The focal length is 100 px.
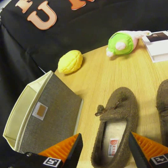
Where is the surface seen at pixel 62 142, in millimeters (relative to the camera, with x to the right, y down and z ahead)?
(-30, 79, 106)

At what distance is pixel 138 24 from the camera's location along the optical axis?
1.696 ft

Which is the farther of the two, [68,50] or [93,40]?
[68,50]

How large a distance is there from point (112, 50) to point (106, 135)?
1.297 feet

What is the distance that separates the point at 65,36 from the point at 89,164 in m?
0.91

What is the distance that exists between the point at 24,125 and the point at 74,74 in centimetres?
46.3

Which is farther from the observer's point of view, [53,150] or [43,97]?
[43,97]

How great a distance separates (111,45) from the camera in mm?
426

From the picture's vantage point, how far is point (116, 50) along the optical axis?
1.338 feet

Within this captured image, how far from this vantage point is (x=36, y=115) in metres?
0.21

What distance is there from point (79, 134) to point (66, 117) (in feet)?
0.57

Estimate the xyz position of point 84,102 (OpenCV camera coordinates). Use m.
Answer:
(-0.001, 0.079, 0.383)

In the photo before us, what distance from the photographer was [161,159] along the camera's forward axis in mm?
43

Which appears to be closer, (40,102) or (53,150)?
(53,150)

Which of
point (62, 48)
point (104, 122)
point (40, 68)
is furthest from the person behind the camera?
point (40, 68)

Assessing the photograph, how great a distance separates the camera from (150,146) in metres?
0.07

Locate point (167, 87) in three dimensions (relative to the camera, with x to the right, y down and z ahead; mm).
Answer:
(170, 5, 164)

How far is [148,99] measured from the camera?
23.1 cm

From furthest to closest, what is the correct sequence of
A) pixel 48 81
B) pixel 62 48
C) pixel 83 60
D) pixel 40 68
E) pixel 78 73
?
pixel 40 68 > pixel 62 48 > pixel 83 60 > pixel 78 73 > pixel 48 81

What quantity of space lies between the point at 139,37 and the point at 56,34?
0.69 metres

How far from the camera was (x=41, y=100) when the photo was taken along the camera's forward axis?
9.24 inches

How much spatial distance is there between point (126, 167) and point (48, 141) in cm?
18.9

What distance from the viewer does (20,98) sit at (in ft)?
1.15
